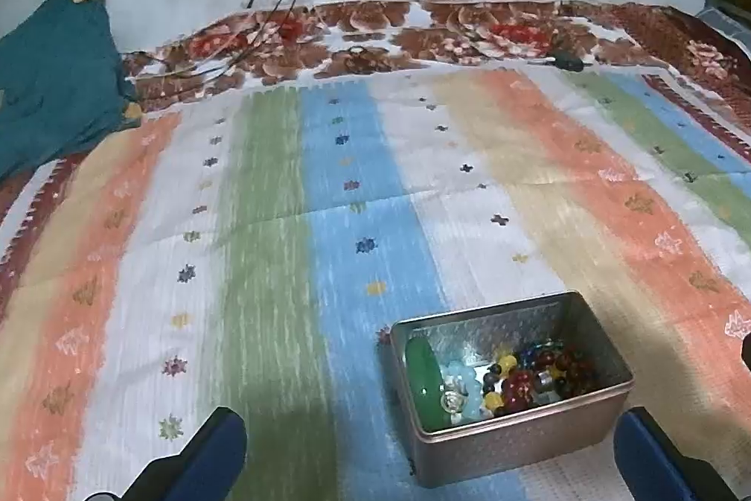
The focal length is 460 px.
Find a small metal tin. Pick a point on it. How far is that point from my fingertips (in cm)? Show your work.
Where the fingertips would meet: at (428, 406), depth ≈ 13.1 cm
Small metal tin: at (522, 438), depth ≈ 26.5 cm
Forward = object depth - fingertip depth = 26.5 - 13.1 = 13.4 cm
Right of the fingertips ≈ 5.7 cm
Down from the fingertips ≈ 5.8 cm
Distance = sqrt(forward^2 + right^2 + down^2) = sqrt(13.4^2 + 5.7^2 + 5.8^2) = 15.7 cm
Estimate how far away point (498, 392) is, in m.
0.339
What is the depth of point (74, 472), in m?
0.255
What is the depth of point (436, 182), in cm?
53.0
